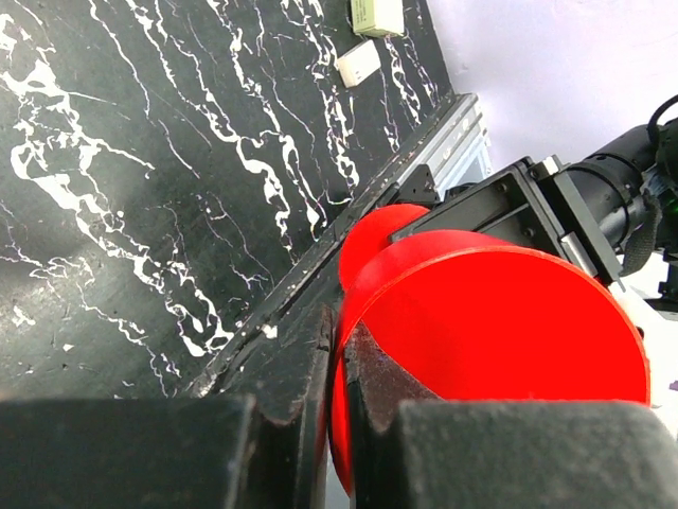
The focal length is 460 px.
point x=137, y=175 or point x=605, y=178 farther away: point x=137, y=175
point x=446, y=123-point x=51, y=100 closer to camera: point x=51, y=100
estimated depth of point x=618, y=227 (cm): 27.5
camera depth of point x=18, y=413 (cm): 3.3
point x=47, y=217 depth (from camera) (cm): 29.7
